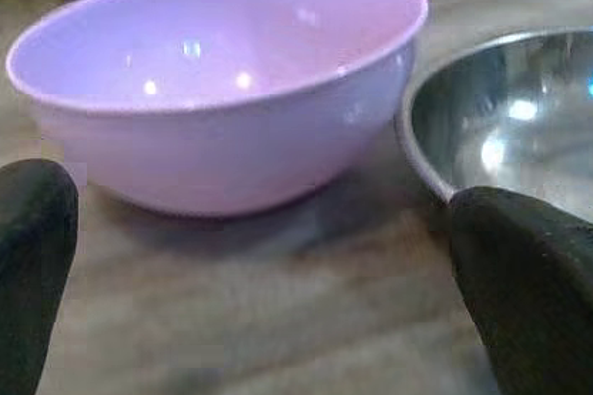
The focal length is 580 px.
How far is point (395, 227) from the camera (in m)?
0.187
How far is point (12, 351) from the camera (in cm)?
7.2
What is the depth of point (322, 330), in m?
0.157
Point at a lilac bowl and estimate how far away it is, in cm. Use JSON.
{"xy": [225, 83], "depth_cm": 25.0}
